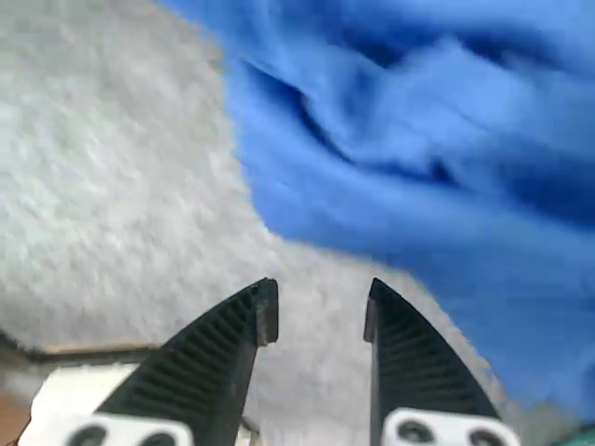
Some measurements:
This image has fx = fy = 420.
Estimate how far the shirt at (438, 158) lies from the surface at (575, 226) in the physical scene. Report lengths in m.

Close to 0.051 m.

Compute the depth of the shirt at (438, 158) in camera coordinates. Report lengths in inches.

Maybe 5.1 in.

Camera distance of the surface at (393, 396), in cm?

Somewhere near 8.3 cm.

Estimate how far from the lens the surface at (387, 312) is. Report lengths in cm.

Around 11.2 cm.

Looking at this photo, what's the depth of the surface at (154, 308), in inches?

The camera is 6.8 in from the surface at (154, 308).

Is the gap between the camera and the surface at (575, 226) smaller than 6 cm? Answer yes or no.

no

